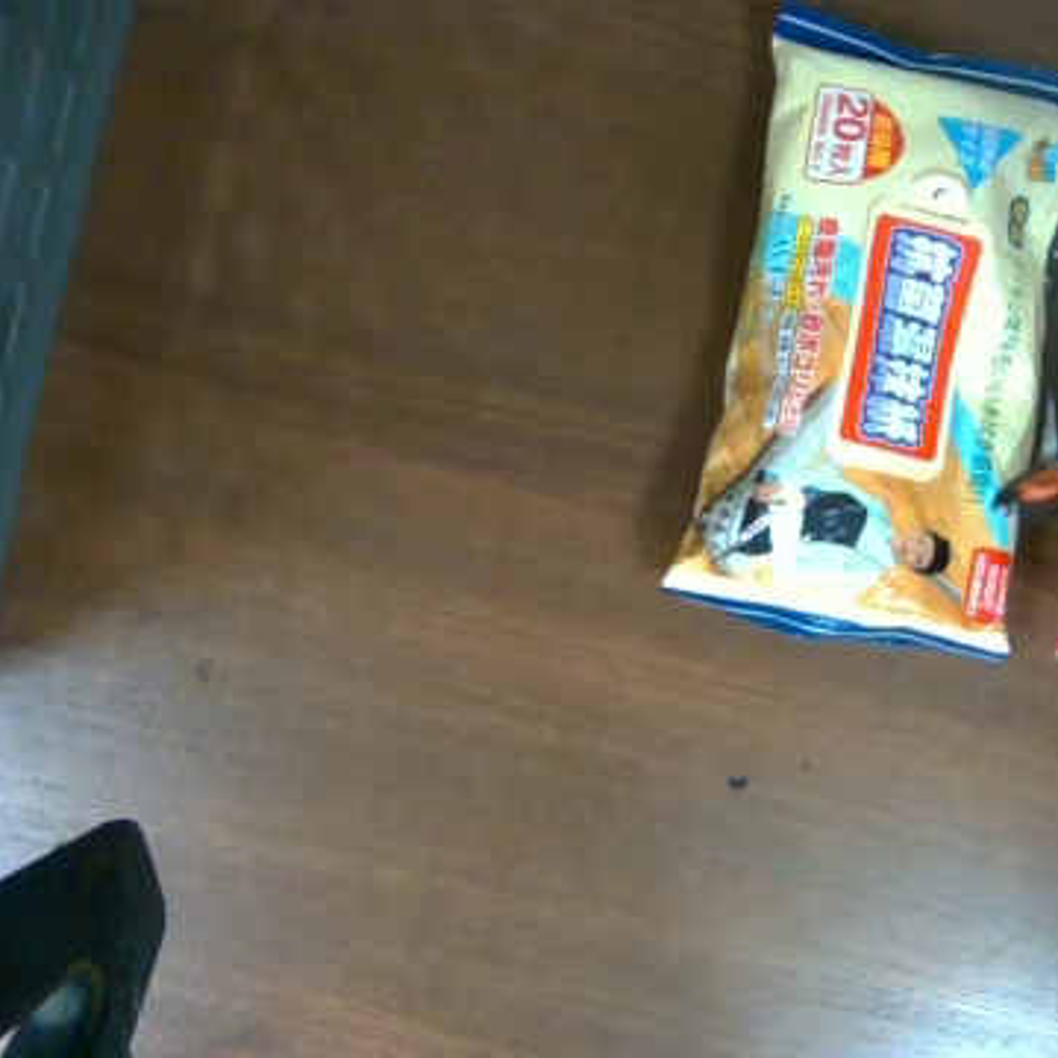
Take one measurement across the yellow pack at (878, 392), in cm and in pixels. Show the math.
Real size ≈ 22.5 cm
Endpoints: (827, 636), (951, 56)
Size in pixels = sqrt((951 - 827)^2 + (636 - 56)^2) = 593 px
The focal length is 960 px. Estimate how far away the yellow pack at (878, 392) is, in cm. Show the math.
Depth = focal length * real size / size in pixels = 960 * 22.5 / 593 = 36.4 cm
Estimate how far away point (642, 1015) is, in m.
0.384
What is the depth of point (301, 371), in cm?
37.7
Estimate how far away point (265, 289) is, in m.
0.376
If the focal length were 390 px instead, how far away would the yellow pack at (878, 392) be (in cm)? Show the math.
Depth = focal length * real size / size in pixels = 390 * 22.5 / 593 = 14.8 cm
